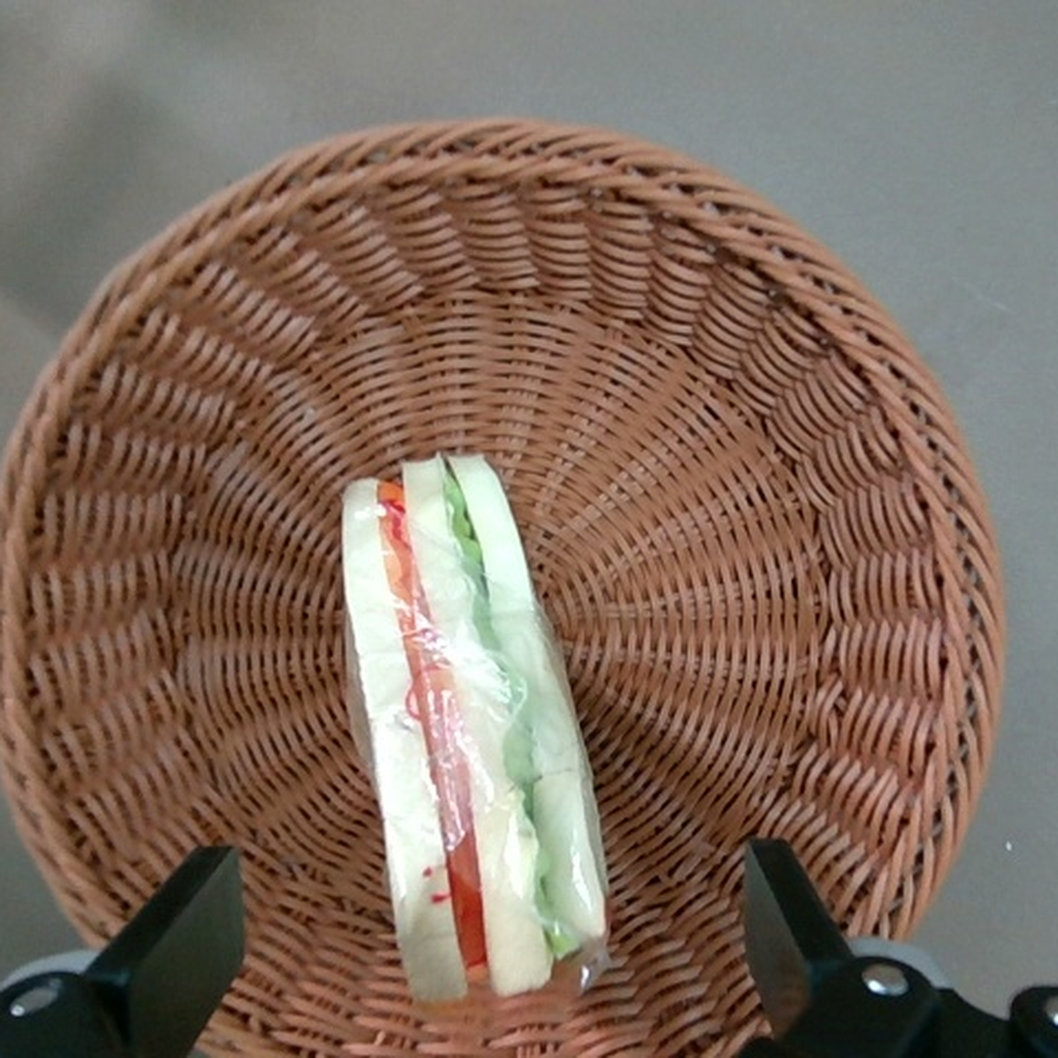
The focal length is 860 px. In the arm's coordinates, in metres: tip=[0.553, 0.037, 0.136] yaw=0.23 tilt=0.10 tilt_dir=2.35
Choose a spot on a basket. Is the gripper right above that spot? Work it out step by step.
Basket: pixel (765, 419)
Spot straight below the gripper: (505, 757)
Gap right in the picture ≈ 0.076 m
Gap up in the picture ≈ 0.081 m
Picture right, in the arm's axes = (cos(yaw), sin(yaw)) = (cos(0.23), sin(0.23)) = (0.974, 0.228)
Picture up, in the arm's axes = (-sin(yaw), cos(yaw)) = (-0.228, 0.974)
Move = gap right × picture right + gap up × picture up = 0.076 × (0.974, 0.228) + 0.081 × (-0.228, 0.974) = (0.056, 0.096) m
Target = tip + move = (0.553, 0.037) + (0.056, 0.096) = (0.609, 0.133) m
Distance to move = √(0.056² + 0.096²) = 0.111 m
Lined up (within 0.02 m)? 0.111 ≥ 0.02, so no
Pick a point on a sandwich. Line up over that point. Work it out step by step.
Sandwich: pixel (468, 728)
Spot straight below the gripper: (505, 757)
Gap right in the picture ≈ -0.009 m
Gap up in the picture ≈ 0.005 m
Picture right, in the arm's axes = (cos(yaw), sin(yaw)) = (cos(0.23), sin(0.23)) = (0.974, 0.228)
Picture up, in the arm's axes = (-sin(yaw), cos(yaw)) = (-0.228, 0.974)
Move = gap right × picture right + gap up × picture up = -0.009 × (0.974, 0.228) + 0.005 × (-0.228, 0.974) = (-0.010, 0.003) m
Target = tip + move = (0.553, 0.037) + (-0.010, 0.003) = (0.543, 0.040) m
Distance to move = √((-0.010)² + 0.003²) = 0.010 m
Lined up before moving (within 0.02 m)? 0.010 < 0.02, so yes
